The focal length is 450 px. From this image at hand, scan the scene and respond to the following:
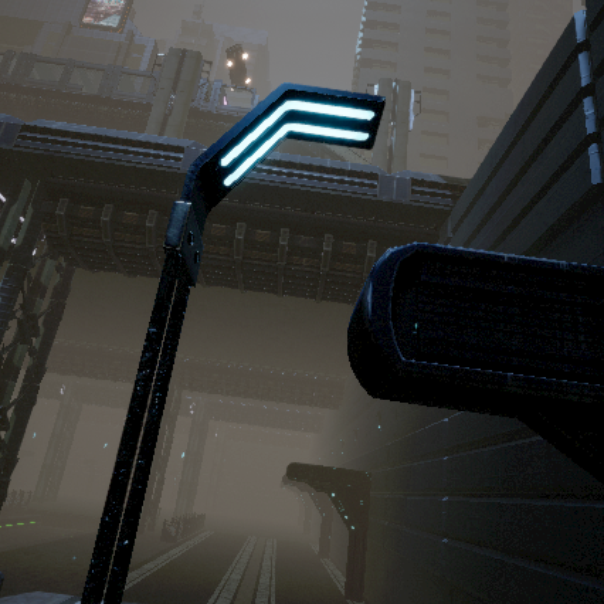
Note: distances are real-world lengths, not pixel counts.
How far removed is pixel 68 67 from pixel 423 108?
113 ft

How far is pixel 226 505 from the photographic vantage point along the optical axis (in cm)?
6385

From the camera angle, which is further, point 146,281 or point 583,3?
point 583,3

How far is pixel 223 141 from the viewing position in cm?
229

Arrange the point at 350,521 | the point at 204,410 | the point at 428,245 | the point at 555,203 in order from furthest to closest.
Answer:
the point at 204,410
the point at 350,521
the point at 555,203
the point at 428,245

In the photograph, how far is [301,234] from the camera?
565 inches

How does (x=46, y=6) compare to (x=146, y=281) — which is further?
(x=46, y=6)

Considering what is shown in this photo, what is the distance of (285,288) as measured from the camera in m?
15.4

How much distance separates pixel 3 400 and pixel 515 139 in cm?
1622

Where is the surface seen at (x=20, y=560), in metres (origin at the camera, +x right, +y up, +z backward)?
(-10.90, -10.04, -16.84)

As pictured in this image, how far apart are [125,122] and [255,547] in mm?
30105

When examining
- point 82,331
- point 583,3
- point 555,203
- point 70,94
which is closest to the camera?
point 555,203

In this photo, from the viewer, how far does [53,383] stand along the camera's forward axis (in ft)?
151

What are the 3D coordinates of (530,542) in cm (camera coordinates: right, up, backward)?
(349, -366, -659)

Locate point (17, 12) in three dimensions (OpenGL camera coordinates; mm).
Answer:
(-32483, 32857, -55157)

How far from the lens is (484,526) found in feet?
26.7

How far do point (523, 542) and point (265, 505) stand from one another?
63.6m

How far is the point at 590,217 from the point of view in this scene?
6951 millimetres

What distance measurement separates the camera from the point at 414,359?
2148 mm

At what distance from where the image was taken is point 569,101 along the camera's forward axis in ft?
25.5

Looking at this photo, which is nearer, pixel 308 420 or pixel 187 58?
pixel 187 58

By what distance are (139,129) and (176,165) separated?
2151cm

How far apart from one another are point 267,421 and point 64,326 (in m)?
23.2
